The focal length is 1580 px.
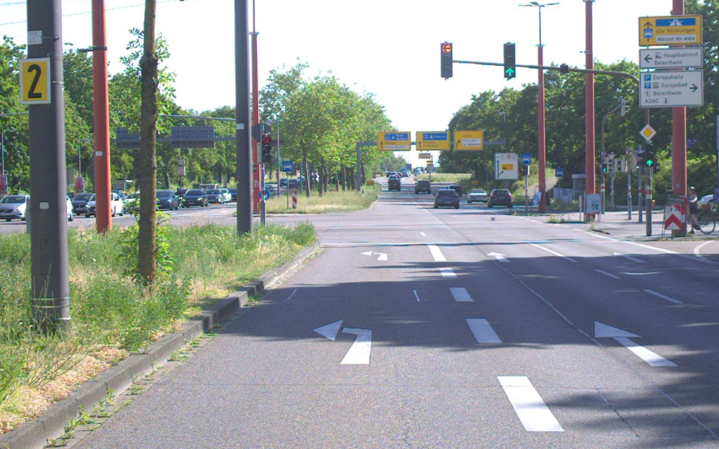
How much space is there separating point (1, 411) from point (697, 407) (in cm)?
512

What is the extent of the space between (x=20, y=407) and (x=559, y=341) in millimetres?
8260

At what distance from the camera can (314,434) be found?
994 centimetres

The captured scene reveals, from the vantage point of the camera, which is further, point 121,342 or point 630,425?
point 121,342

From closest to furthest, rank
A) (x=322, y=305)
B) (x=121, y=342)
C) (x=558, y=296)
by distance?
(x=121, y=342) → (x=322, y=305) → (x=558, y=296)

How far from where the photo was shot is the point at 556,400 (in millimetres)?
11871

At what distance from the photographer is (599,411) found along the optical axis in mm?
11157

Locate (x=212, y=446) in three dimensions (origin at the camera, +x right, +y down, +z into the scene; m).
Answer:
(-0.88, 1.32, 9.47)

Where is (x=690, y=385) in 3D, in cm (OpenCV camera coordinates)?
(270, 131, 1283)

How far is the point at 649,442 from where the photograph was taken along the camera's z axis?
995 centimetres

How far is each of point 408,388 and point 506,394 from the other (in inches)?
31.6

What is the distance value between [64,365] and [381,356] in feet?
13.1

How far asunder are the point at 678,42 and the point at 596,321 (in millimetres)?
32479

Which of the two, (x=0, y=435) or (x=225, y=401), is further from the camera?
(x=225, y=401)

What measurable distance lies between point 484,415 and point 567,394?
128 centimetres

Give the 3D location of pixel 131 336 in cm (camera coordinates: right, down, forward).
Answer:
(-196, 96, 1361)

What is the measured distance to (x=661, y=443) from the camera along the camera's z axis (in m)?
9.94

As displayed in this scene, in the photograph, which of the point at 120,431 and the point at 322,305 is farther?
the point at 322,305

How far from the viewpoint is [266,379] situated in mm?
12939

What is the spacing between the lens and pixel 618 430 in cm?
1026

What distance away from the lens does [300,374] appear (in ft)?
43.7

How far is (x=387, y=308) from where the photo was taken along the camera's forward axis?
20780mm

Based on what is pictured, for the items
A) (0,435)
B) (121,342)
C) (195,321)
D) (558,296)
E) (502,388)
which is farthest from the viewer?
(558,296)
